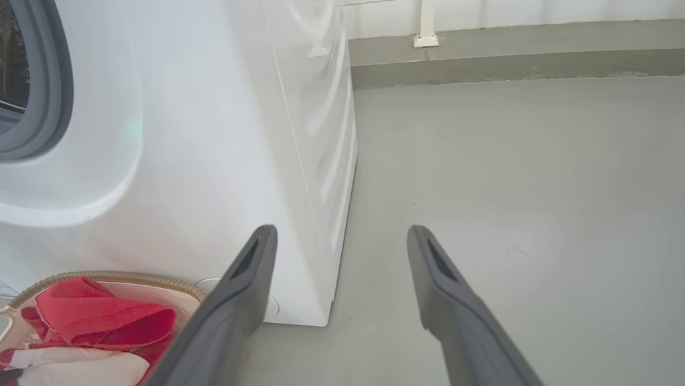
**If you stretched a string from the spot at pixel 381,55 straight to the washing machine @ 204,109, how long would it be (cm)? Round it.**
Roughly 92 cm.

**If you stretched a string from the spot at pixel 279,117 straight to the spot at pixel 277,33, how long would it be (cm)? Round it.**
Roughly 6 cm.

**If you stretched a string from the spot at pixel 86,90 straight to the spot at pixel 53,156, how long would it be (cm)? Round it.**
Roughly 10 cm.

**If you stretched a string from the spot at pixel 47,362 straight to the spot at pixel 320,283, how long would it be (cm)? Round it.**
Roughly 29 cm.

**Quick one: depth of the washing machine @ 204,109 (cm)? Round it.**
I'd estimate 23 cm.

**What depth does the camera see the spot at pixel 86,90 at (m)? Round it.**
The camera is 0.25 m from the spot at pixel 86,90.

